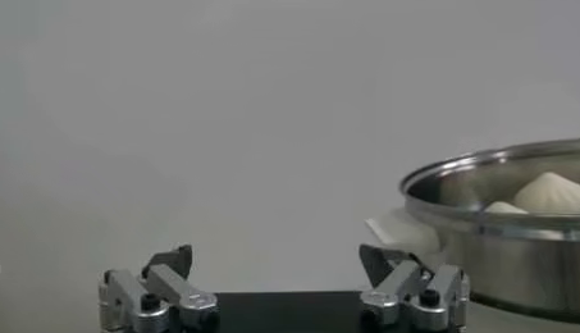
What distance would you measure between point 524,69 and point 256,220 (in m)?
0.487

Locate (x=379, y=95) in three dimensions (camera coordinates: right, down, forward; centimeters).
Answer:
(14.2, -11.4, 68.4)

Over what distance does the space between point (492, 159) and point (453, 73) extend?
0.202 metres

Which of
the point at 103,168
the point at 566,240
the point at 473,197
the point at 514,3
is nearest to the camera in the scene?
the point at 566,240

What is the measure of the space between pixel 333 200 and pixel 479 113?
0.879 ft

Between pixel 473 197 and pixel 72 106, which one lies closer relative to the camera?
pixel 473 197

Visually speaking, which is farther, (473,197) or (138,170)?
(138,170)

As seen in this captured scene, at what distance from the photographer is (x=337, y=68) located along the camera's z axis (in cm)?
67.8

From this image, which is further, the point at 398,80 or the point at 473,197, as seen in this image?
the point at 398,80

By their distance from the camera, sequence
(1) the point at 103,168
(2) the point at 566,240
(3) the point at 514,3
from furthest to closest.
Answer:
(1) the point at 103,168 > (3) the point at 514,3 > (2) the point at 566,240

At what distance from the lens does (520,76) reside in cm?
67.5

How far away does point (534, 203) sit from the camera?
459 millimetres

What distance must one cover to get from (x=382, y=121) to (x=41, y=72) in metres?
0.588

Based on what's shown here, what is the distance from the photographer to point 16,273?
29.91 inches

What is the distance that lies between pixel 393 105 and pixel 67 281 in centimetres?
66.5

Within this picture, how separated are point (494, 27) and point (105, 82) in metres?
0.634

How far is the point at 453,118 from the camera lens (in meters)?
0.688

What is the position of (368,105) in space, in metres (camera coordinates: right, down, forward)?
(0.124, -0.098, 0.687)

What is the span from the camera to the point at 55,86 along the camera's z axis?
0.697 meters

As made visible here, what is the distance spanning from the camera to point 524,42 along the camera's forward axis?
2.184 feet

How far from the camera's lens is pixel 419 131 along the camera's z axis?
69.3cm

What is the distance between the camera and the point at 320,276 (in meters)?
0.741

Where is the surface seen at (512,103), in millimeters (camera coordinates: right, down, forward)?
(346, -100, 682)
